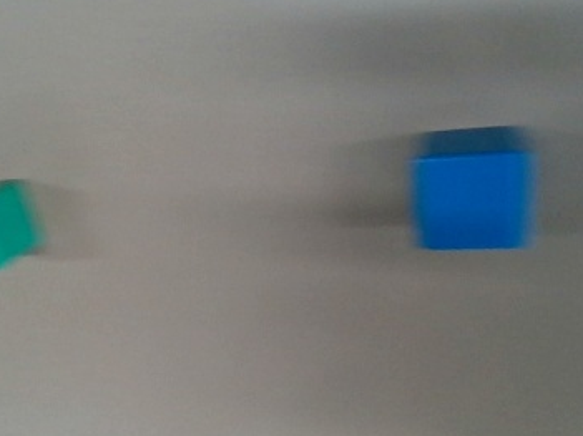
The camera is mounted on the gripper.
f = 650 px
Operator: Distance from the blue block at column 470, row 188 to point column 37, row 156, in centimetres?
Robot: 28.1 cm
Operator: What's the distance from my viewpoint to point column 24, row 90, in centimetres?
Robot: 41.0 cm
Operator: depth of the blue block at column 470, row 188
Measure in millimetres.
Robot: 320 mm
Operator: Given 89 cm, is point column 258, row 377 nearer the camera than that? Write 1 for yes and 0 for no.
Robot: 1
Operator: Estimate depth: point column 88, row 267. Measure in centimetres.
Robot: 45.1 cm
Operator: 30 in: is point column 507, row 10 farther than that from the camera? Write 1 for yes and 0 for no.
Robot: 0
